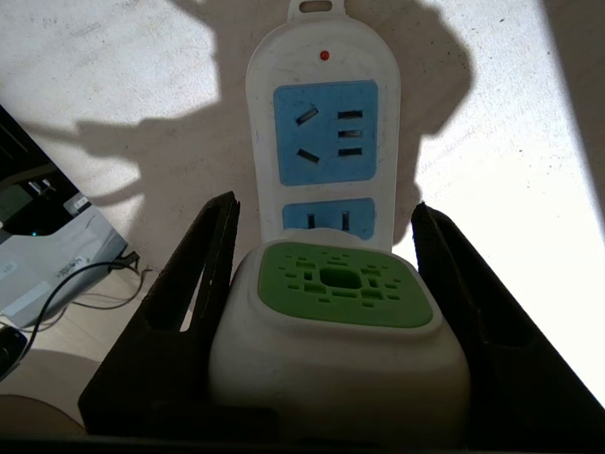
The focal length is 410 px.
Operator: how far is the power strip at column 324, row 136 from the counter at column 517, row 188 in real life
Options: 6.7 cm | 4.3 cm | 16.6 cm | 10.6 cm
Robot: 10.6 cm
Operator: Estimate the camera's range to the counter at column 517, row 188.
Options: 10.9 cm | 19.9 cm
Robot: 19.9 cm
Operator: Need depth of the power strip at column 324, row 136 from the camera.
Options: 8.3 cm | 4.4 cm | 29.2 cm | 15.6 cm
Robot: 15.6 cm
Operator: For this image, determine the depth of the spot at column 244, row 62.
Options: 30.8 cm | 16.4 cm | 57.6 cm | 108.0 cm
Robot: 16.4 cm
